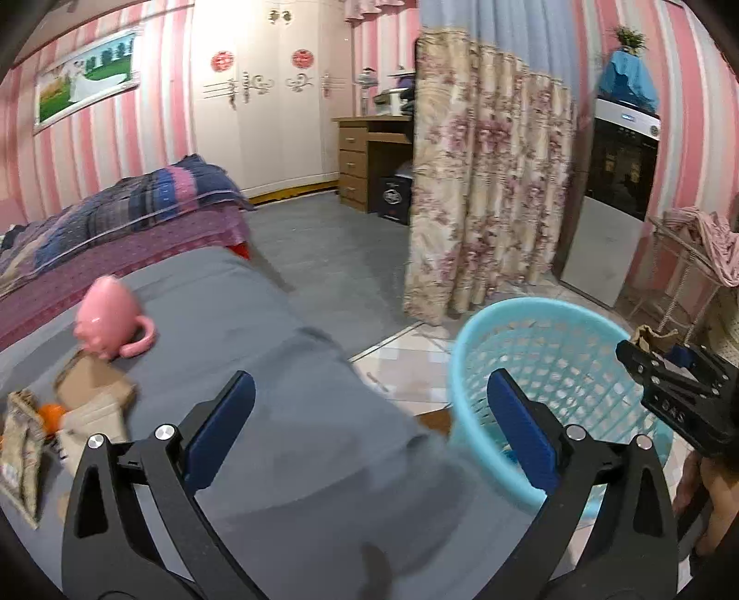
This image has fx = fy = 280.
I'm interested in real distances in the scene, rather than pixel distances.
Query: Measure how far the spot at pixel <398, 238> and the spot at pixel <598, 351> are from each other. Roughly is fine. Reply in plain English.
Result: As the crow flies, the spot at pixel <398, 238> to the spot at pixel <598, 351> is 150cm.
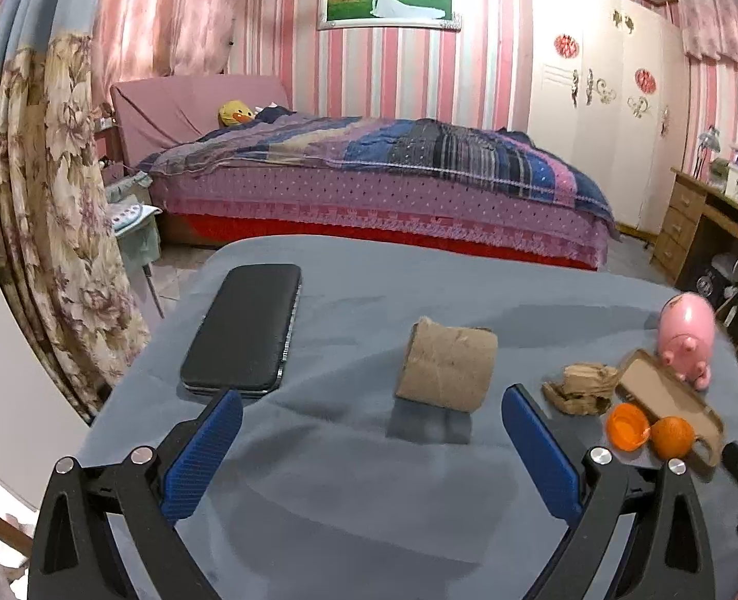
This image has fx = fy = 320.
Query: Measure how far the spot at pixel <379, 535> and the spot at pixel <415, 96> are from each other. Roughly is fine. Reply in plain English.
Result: As the crow flies, the spot at pixel <379, 535> to the spot at pixel <415, 96> is 310cm.
